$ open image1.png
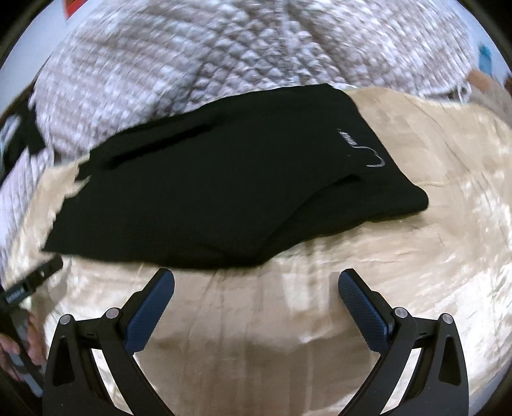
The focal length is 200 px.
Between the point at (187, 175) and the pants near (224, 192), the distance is 61 millimeters.
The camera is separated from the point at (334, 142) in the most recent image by 192 millimeters.
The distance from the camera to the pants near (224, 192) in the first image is 185 millimeters.
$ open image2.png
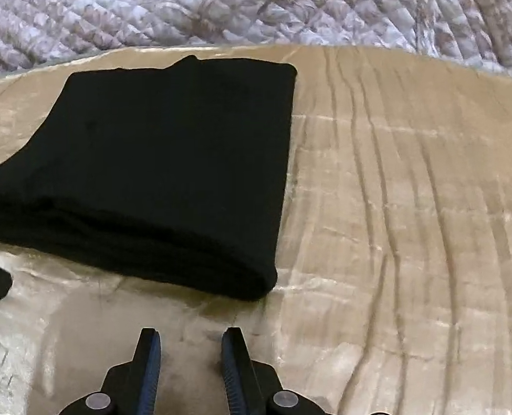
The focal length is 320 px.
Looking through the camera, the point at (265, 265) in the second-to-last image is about 142 millimeters away.
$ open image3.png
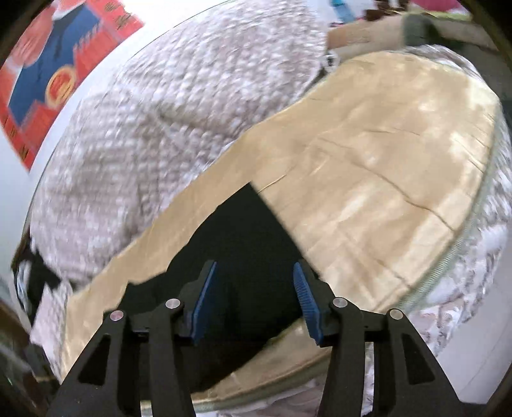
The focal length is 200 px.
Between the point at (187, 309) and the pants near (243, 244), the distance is 123 millimeters.
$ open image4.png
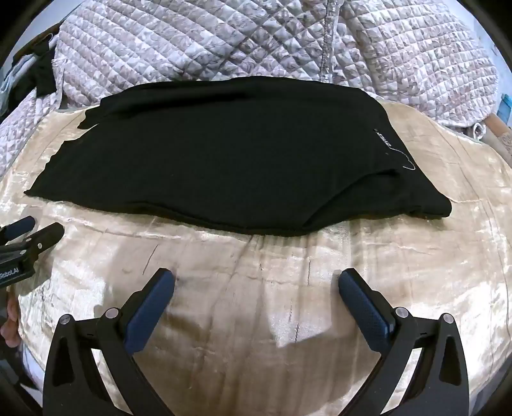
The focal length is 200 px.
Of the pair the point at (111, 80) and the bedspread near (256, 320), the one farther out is the point at (111, 80).
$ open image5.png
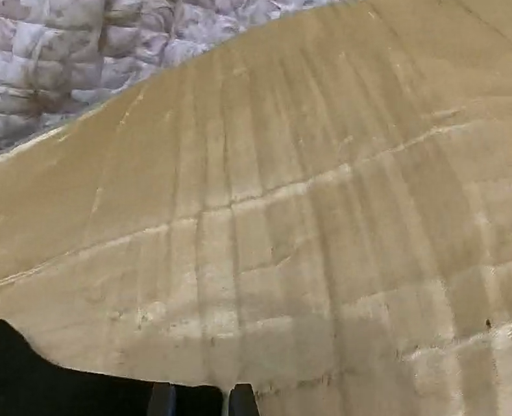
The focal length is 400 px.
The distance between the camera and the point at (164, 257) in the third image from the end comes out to 338 millimeters.
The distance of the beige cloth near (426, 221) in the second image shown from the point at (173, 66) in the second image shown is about 220 millimeters.
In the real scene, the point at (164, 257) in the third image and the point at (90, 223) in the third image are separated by 447 millimeters, point to point.
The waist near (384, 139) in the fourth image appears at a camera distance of 184 millimeters.
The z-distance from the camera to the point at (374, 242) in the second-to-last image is 117 millimeters.
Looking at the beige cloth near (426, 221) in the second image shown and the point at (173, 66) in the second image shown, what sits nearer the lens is the beige cloth near (426, 221) in the second image shown.
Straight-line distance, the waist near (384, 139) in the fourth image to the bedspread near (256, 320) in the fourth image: 229 millimeters.
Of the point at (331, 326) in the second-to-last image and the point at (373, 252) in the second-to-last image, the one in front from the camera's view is the point at (331, 326) in the second-to-last image.
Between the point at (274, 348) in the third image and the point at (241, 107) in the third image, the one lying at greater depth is the point at (241, 107) in the third image.
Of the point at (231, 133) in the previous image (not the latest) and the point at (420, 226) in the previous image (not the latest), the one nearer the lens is the point at (420, 226) in the previous image (not the latest).
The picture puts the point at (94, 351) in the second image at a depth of 113 millimeters.
